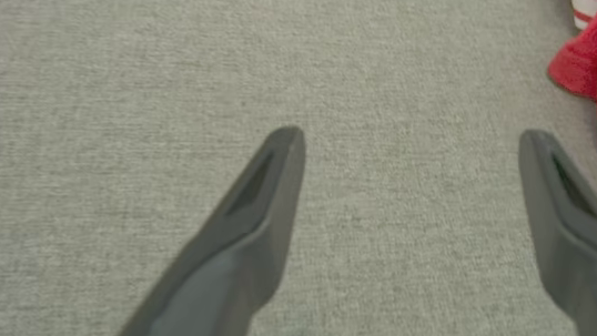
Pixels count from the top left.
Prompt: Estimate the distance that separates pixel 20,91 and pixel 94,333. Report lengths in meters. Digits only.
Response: 0.097

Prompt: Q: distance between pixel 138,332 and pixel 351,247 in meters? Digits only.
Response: 0.115

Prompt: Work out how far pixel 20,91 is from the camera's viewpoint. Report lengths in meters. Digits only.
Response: 0.209

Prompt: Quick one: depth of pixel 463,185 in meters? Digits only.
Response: 0.198

